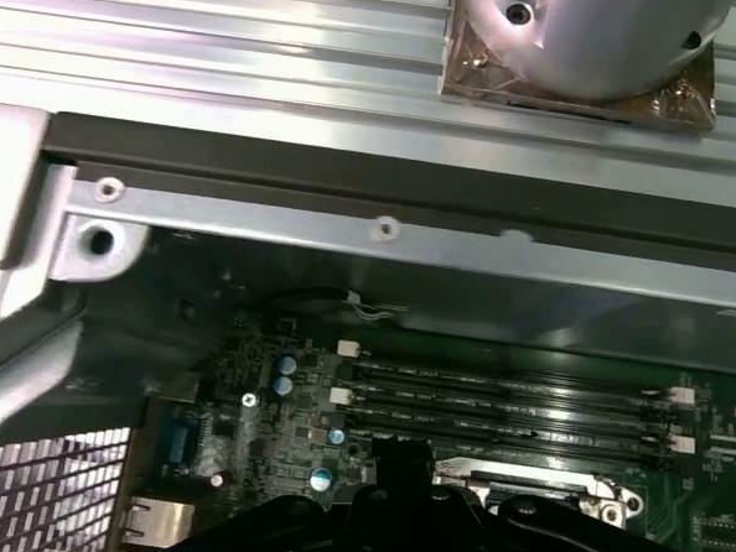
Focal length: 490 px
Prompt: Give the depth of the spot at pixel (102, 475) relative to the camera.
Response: 6.7 in.

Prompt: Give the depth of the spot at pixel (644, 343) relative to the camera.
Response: 7.7 in.

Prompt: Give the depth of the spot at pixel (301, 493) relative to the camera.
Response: 8.5 in.

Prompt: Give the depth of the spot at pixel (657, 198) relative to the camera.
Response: 3.4 in.

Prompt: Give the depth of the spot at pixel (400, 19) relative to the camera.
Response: 11.8 in.

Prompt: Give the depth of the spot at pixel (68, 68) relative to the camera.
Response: 10.9 in.

